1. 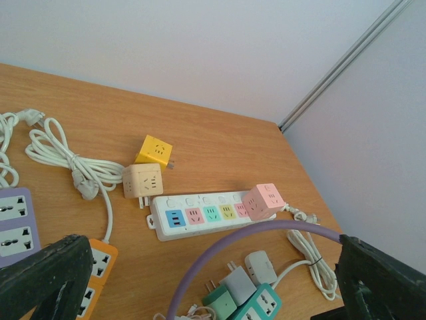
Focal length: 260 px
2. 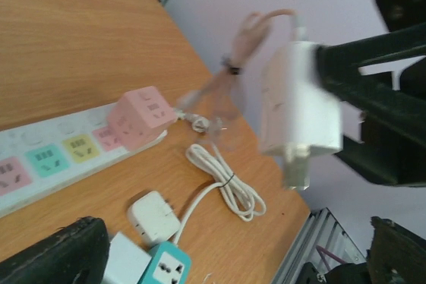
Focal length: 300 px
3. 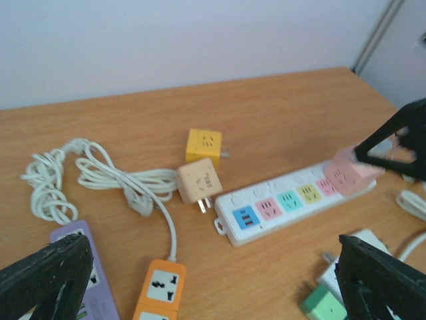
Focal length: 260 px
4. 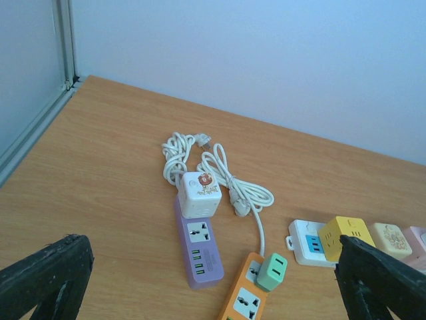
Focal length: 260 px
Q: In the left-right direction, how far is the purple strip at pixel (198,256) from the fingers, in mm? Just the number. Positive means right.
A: -23
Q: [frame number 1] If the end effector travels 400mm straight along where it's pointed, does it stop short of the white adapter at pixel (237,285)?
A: no
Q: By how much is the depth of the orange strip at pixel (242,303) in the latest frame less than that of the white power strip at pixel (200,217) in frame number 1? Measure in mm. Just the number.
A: 136
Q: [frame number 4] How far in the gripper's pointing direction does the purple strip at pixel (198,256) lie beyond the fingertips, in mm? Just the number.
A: 221
